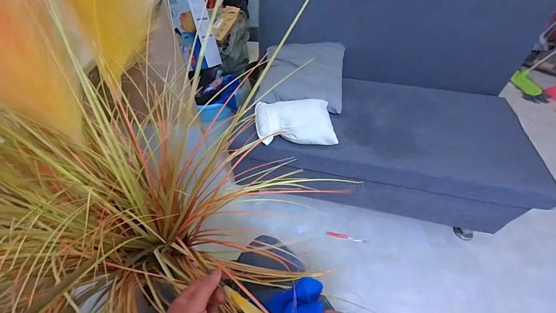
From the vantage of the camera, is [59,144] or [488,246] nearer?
[59,144]

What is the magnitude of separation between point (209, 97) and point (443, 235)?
1.329 metres

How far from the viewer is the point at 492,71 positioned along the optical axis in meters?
1.137

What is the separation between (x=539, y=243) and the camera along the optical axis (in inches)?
42.39

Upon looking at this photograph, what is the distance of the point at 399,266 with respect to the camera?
1.052 metres

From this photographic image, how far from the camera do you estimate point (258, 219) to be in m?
1.095

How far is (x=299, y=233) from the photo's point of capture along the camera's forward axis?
111.0 cm

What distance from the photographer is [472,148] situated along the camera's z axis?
3.445 ft

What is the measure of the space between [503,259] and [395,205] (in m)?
0.473

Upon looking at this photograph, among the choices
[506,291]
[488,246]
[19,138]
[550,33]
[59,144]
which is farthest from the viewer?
[550,33]

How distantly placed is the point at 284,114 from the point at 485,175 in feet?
2.702

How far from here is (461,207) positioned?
1070 mm

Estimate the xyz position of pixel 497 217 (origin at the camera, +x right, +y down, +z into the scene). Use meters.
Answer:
(0.860, 0.238, 1.001)

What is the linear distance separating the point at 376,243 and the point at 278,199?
466 millimetres

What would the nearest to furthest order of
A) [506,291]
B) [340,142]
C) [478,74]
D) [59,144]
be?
[59,144] → [340,142] → [506,291] → [478,74]

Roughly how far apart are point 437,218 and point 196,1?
1.532m

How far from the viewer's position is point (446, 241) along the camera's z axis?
110.4 cm

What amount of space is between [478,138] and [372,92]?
460 millimetres

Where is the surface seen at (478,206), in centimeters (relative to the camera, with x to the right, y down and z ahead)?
(80.2, 20.0, 102.1)

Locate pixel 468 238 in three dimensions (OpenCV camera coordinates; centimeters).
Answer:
(83.0, 35.9, 111.4)

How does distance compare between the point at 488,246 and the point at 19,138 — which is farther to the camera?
the point at 488,246

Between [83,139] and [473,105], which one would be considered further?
[473,105]

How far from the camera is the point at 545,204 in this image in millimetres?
848
